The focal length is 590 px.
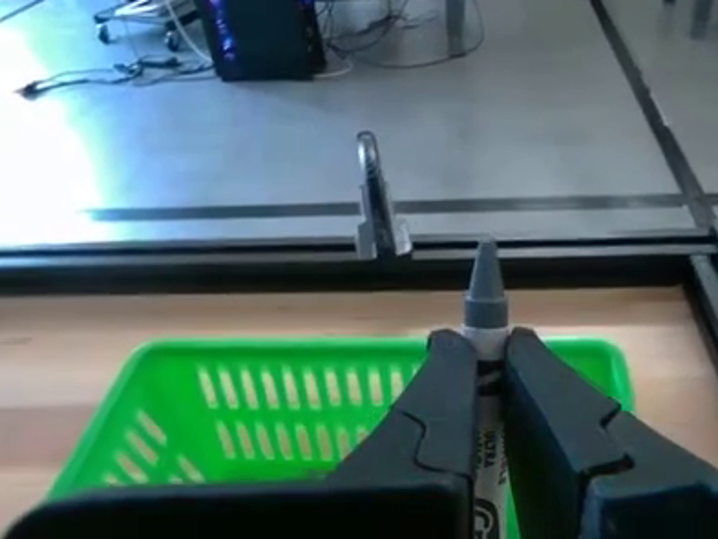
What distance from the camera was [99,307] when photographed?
31.5 cm

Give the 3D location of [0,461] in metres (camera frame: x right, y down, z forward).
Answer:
(-0.136, 0.074, 0.250)

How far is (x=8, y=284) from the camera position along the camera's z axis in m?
0.335

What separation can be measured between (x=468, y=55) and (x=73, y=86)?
1.959 m

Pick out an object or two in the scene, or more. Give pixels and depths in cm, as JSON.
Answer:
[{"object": "grey crayon", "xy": [485, 302], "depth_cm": 9.7}, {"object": "clamp", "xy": [373, 200], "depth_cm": 28.0}, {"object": "green tray", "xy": [267, 408], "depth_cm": 20.3}]

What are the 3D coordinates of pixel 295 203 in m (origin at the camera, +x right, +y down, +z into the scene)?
(-0.206, -0.223, 2.050)

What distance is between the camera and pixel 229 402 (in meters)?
0.204

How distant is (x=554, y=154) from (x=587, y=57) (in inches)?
36.78

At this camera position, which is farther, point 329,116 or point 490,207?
point 329,116

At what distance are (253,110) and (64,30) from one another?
6.173 ft

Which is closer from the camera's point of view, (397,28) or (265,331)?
(265,331)

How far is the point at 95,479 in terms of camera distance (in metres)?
0.173

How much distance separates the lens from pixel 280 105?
105.72 inches

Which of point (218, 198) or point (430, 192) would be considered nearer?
point (430, 192)

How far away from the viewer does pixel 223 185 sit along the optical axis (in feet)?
7.236

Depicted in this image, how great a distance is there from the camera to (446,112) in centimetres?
244.0

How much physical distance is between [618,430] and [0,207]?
2559mm

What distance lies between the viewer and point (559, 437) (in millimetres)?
65
